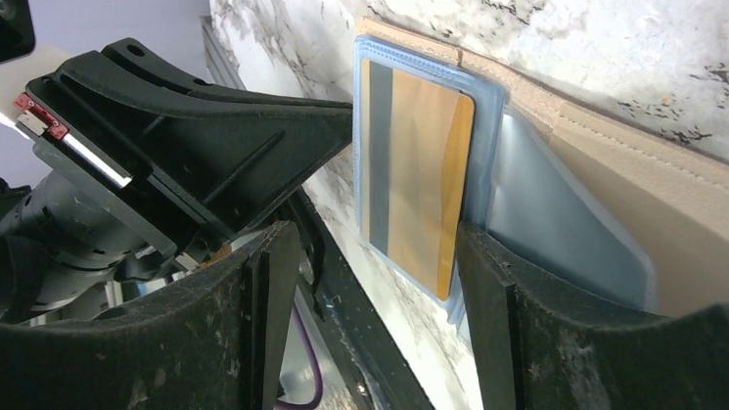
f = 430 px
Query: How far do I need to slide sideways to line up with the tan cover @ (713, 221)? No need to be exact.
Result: Lining my fingers up with the tan cover @ (713, 221) takes a sideways move of 7 cm to the right.
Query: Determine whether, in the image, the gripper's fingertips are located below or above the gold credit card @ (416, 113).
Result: In the image, the gripper's fingertips are below the gold credit card @ (416, 113).
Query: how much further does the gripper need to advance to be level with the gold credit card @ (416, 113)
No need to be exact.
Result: The forward offset of the gold credit card @ (416, 113) from the gripper's fingertips along the gripper's pointing direction is 3 cm.
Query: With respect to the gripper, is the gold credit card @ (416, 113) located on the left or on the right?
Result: From the hand's current position, the gold credit card @ (416, 113) is to the right.
